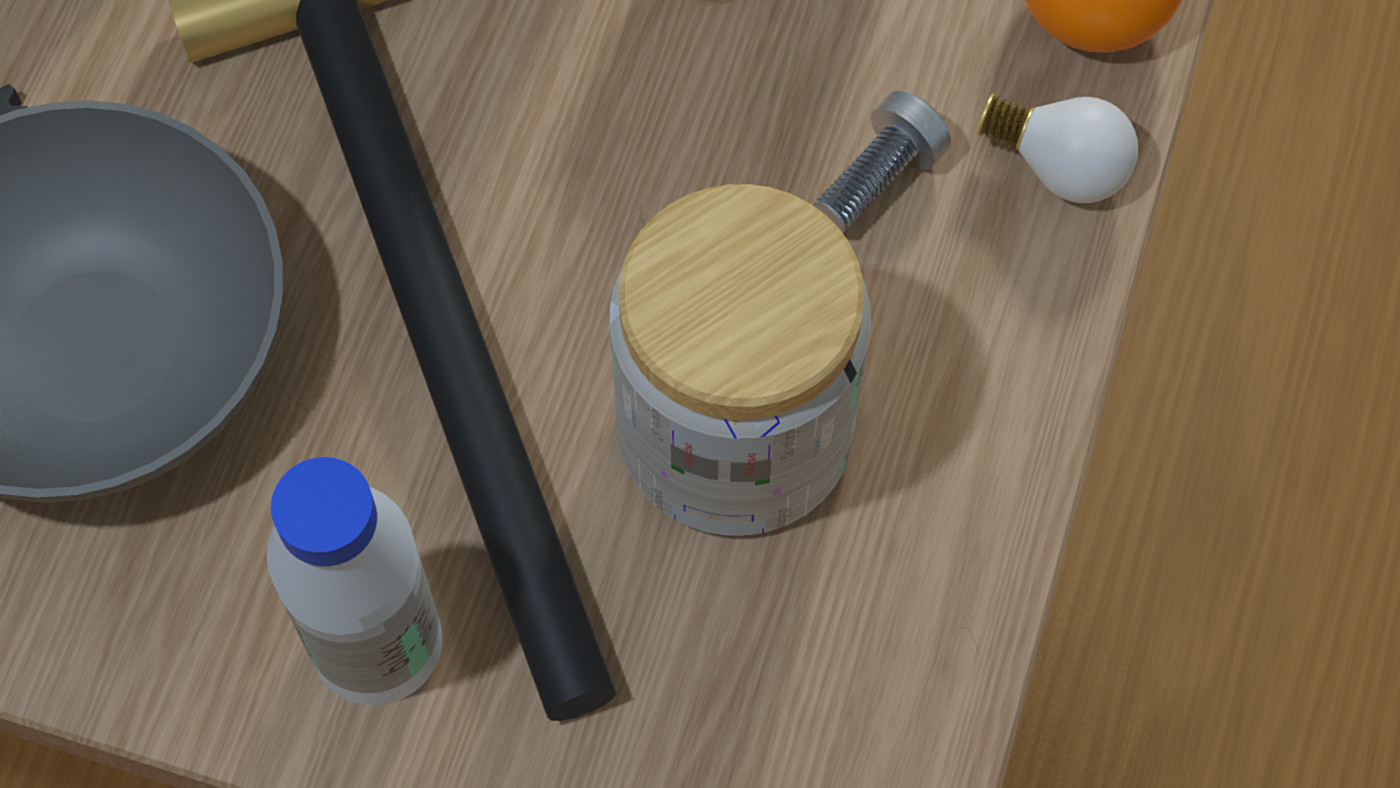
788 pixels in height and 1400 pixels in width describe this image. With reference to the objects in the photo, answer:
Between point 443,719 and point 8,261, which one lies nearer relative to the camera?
point 443,719

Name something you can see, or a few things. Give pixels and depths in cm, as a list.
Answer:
- bottle (352,582): 74.1 cm
- jar (738,358): 76.3 cm

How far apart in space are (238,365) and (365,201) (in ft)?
0.254

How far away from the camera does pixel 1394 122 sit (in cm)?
194.6

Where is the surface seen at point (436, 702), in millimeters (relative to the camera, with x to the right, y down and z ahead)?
(-91, 106, 842)

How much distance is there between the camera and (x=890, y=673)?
846 millimetres

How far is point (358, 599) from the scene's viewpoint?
74.8cm

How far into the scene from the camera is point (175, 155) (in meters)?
0.884

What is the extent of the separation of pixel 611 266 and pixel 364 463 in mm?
117

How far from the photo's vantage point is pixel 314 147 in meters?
0.925

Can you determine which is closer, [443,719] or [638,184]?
[443,719]

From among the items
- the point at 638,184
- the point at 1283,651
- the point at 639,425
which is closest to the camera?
the point at 639,425

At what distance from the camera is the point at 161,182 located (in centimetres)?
89.4

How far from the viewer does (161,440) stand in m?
0.867

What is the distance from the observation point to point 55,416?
878 mm

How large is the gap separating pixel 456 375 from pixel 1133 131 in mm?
262

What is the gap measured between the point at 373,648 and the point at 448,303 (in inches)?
5.71

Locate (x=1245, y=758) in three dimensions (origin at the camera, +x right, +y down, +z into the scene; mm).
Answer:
(389, 260, 1745)
